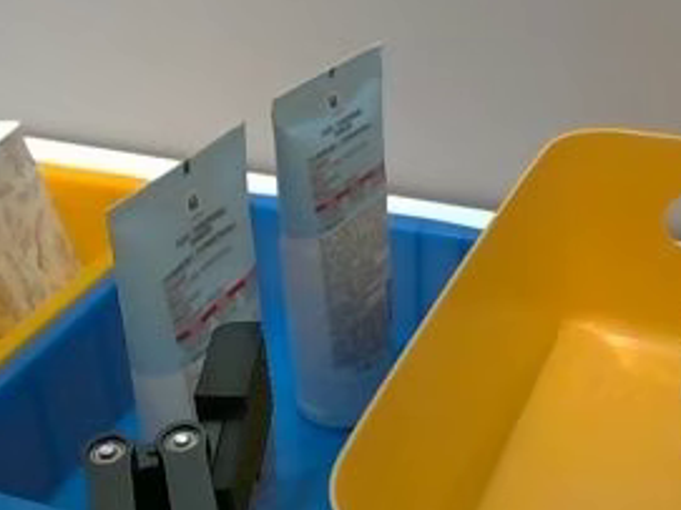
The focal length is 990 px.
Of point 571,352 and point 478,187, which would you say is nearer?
point 571,352

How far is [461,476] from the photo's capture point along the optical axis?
41.4 cm

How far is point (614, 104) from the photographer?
61.0 cm

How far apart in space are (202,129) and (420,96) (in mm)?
176

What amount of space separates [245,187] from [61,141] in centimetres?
48.6

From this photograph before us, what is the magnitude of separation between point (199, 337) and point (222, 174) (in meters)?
0.056

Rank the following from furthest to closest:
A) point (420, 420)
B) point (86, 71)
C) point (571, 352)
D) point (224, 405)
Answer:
1. point (86, 71)
2. point (571, 352)
3. point (420, 420)
4. point (224, 405)

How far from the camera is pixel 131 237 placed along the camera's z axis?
12.28 inches

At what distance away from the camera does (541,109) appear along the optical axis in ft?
2.068

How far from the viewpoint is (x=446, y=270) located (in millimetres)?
506

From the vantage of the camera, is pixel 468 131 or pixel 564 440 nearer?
pixel 564 440

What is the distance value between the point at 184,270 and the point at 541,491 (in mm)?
208

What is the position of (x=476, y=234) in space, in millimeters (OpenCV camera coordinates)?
(69, -10, 496)

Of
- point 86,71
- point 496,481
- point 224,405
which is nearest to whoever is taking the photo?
point 224,405

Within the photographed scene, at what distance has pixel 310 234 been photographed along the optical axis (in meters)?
0.410

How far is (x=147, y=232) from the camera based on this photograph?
316 mm

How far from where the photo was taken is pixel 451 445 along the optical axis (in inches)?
15.66

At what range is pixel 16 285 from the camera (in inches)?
21.18

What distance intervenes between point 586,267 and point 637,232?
34 millimetres

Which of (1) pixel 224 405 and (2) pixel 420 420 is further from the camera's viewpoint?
(2) pixel 420 420

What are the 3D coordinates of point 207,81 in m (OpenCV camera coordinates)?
(-0.094, -0.125, 0.720)

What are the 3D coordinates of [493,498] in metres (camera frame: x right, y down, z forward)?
(0.069, 0.109, 0.439)

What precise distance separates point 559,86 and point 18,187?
0.326m
